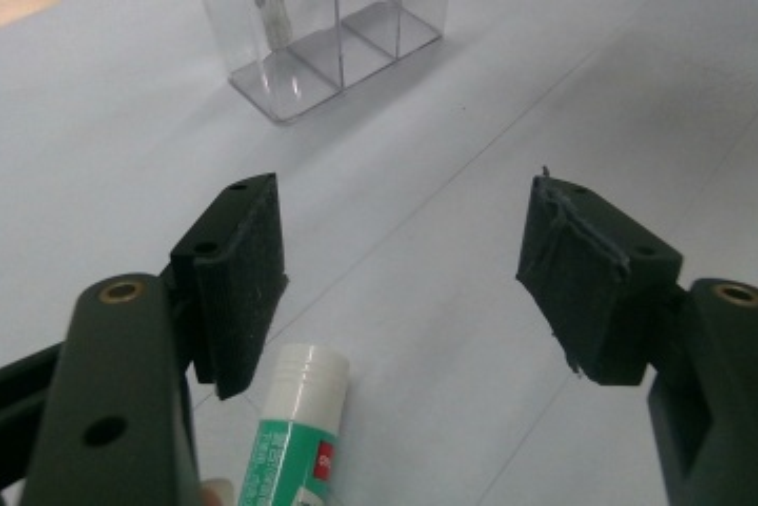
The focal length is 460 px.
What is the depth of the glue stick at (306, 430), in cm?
14.2
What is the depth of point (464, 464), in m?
0.153
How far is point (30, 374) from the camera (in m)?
0.071
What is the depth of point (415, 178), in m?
0.222
